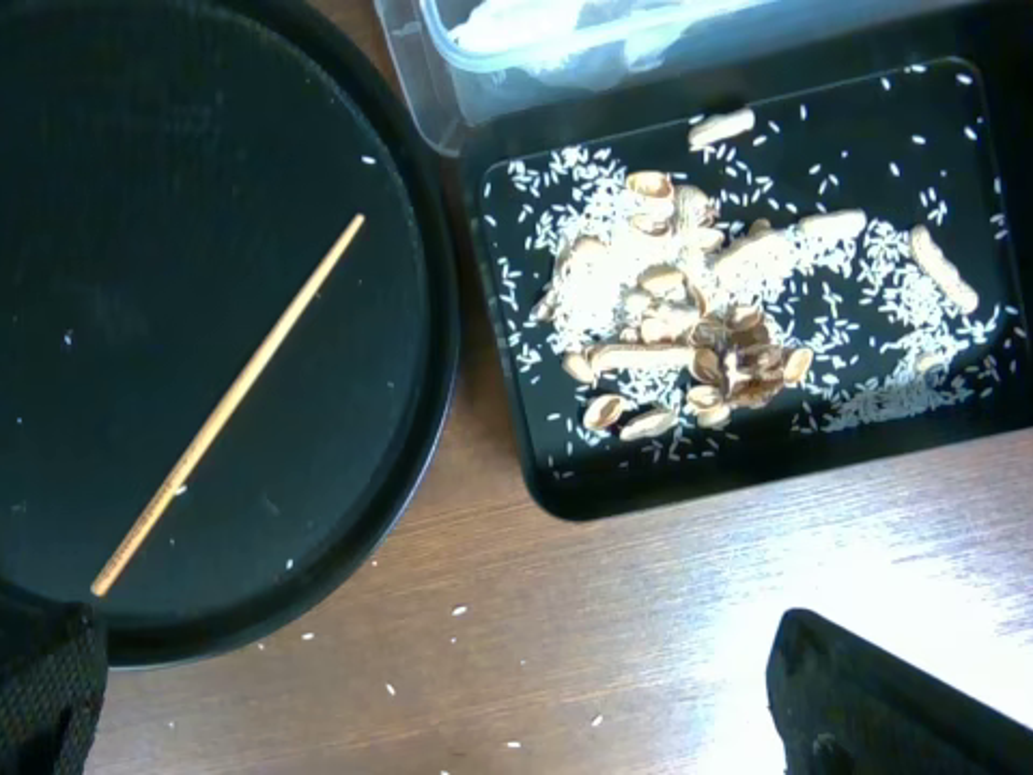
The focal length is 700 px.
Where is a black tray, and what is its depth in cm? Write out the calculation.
Pixel: (1021, 173)
Endpoints: (757, 61), (842, 463)
Size in the image = √((842 − 757)² + (463 − 61)²) = 411 px
Physical size ≈ 20.0 cm
Depth = focal length × physical size / size in the image = 700 × 20.0 / 411 = 34.1 cm
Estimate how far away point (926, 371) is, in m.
0.344
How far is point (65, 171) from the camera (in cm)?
36.2
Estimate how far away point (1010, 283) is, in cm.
34.1
